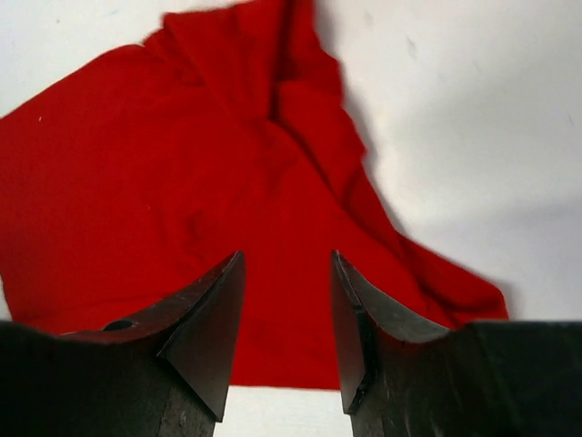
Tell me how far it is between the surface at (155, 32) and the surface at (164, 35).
12 mm.

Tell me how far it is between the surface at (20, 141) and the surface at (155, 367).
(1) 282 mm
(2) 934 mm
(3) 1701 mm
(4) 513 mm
4

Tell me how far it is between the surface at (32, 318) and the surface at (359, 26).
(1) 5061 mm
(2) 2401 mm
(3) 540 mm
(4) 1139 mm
3

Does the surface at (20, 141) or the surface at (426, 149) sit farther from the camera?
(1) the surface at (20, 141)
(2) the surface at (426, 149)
1

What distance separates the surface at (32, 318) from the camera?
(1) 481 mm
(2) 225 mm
1

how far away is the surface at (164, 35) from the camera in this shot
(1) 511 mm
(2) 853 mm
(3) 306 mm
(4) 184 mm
3

